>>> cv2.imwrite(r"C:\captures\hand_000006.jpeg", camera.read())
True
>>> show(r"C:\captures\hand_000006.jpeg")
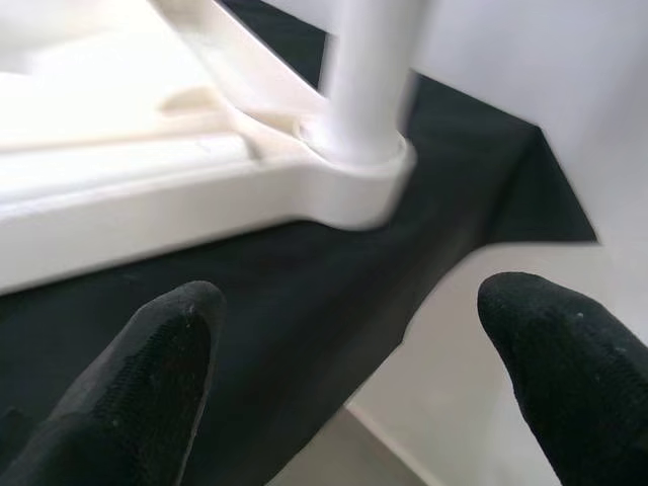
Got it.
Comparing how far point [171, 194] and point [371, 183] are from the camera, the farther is point [371, 183].
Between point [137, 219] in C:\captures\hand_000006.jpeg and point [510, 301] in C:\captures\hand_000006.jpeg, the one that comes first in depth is point [510, 301] in C:\captures\hand_000006.jpeg.
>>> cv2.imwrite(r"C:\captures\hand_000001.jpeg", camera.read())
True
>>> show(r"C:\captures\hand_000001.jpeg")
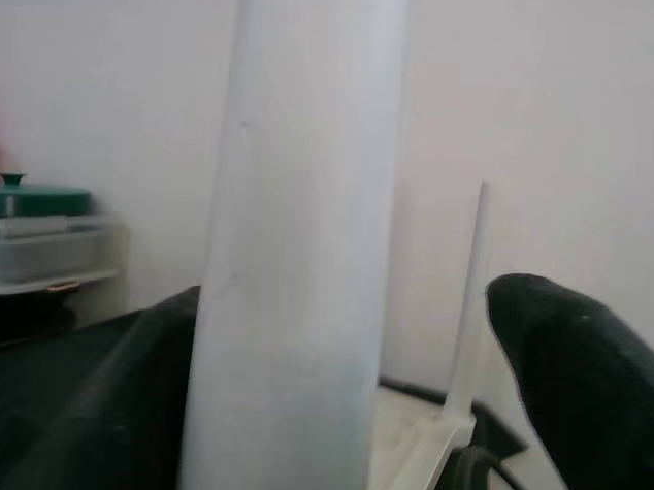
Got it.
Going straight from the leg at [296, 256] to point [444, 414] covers 0.63 m.
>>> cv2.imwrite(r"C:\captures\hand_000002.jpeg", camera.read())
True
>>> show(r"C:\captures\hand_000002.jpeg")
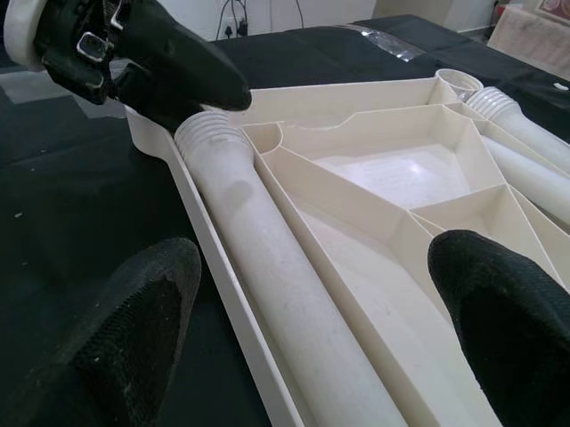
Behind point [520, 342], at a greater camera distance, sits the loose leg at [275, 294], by 0.10 m.
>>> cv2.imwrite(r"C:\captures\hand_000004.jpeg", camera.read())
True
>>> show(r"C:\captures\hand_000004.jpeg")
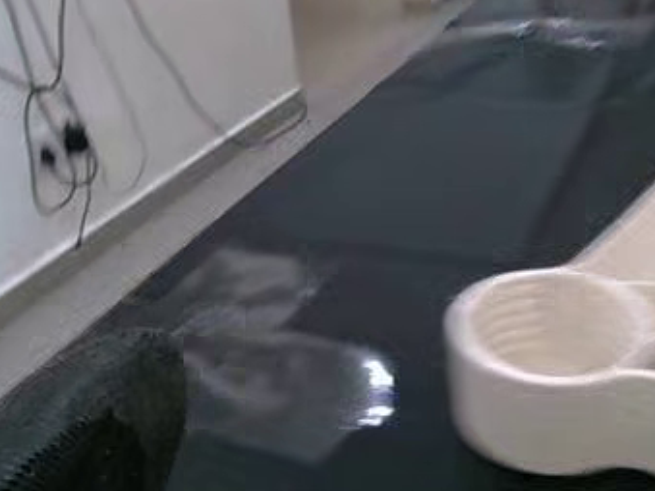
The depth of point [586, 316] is 0.22 m.
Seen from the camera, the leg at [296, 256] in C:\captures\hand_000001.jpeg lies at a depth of 0.06 m.
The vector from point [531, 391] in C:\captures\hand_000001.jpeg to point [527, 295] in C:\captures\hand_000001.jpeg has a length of 0.02 m.
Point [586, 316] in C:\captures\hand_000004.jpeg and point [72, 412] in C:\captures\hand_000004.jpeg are 0.18 m apart.
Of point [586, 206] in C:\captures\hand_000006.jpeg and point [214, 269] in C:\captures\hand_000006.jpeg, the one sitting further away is point [586, 206] in C:\captures\hand_000006.jpeg.
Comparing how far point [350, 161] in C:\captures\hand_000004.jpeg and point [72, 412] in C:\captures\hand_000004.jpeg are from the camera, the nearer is point [72, 412] in C:\captures\hand_000004.jpeg.
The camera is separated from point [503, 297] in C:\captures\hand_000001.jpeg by 0.09 m.
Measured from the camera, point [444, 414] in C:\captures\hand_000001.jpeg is 0.62 m away.
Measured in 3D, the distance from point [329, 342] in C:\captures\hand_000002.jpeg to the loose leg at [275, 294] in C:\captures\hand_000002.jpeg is 0.03 m.
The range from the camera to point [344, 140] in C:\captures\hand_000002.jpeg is 0.31 m.
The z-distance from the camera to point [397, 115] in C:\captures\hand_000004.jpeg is 0.43 m.
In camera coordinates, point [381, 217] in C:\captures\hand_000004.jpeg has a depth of 0.34 m.
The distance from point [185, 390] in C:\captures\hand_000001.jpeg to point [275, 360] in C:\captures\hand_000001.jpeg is 0.02 m.
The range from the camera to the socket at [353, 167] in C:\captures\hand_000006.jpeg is 0.20 m.
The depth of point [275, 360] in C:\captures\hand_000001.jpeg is 0.06 m.
